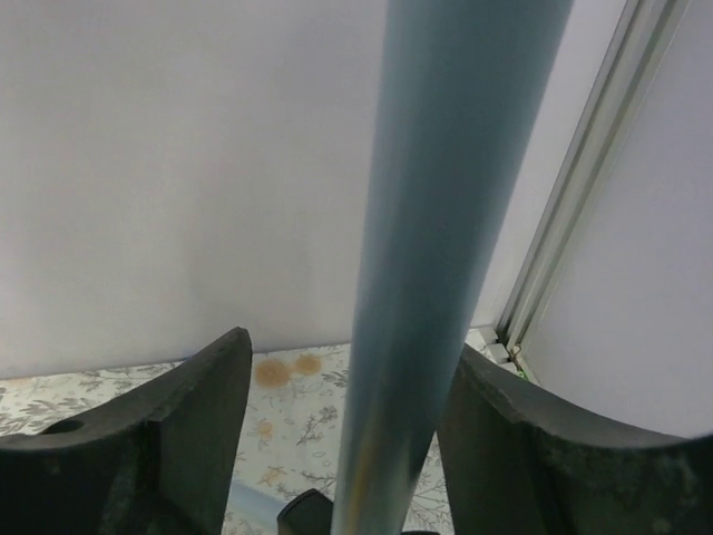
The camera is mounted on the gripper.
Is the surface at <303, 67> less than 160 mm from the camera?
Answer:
Nope.
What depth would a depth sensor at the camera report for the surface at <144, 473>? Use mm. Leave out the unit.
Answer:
67
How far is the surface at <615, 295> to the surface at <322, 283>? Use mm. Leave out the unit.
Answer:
282
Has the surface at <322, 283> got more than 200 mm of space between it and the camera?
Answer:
Yep.
